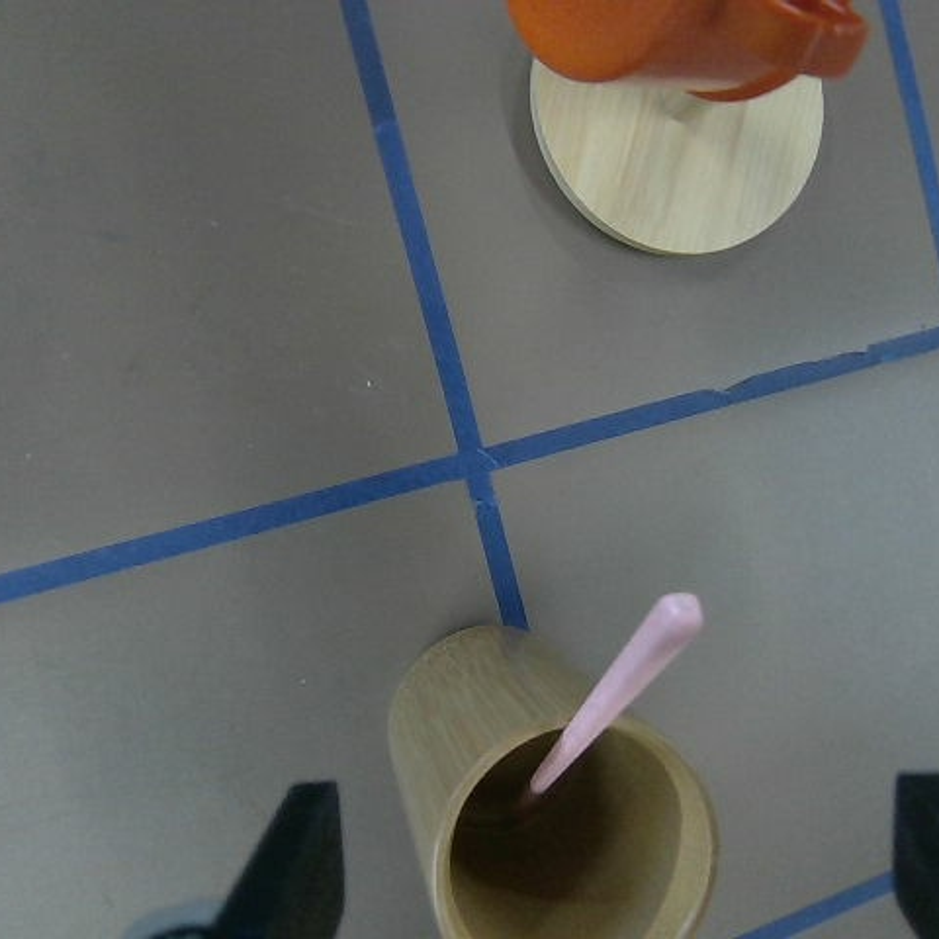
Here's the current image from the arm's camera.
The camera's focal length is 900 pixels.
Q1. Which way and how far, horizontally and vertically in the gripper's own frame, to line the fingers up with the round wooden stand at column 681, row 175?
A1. right by 4.4 centimetres, then up by 15.9 centimetres

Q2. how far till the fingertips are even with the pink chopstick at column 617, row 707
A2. 4.7 centimetres

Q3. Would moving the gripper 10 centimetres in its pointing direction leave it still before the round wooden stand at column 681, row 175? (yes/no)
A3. yes

